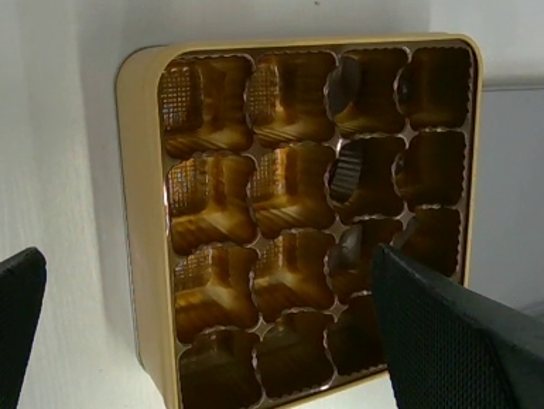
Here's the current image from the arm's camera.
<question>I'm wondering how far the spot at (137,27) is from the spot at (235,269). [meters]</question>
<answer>Approximately 0.128 m</answer>
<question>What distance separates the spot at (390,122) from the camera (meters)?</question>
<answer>Approximately 0.293 m</answer>
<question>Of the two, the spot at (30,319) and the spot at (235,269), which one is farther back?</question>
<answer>The spot at (235,269)</answer>
